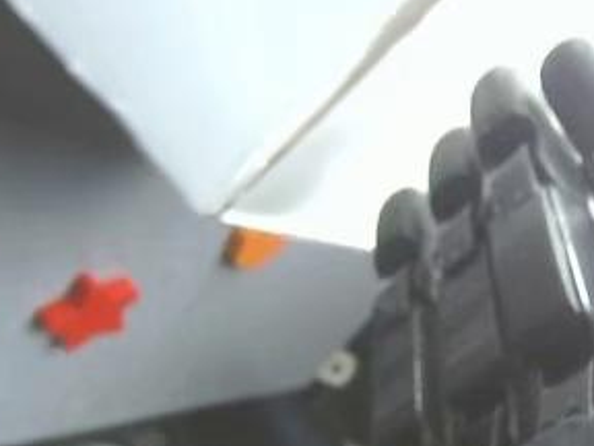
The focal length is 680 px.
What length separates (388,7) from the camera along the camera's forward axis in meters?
0.168

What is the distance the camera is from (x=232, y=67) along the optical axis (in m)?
0.190

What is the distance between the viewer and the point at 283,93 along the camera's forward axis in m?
0.181

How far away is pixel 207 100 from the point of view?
0.193m

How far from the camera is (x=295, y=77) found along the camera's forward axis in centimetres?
17.9

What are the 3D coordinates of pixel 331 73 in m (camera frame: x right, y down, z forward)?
(0.009, -0.036, 0.175)

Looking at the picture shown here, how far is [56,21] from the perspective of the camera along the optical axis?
22.3cm

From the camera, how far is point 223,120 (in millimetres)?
190

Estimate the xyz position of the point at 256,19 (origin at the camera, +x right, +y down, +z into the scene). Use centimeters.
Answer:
(-0.9, -5.0, 18.7)

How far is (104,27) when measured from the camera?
0.700 feet

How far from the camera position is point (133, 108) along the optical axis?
0.674 feet

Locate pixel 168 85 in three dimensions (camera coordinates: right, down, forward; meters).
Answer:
(-0.032, -0.035, 0.200)
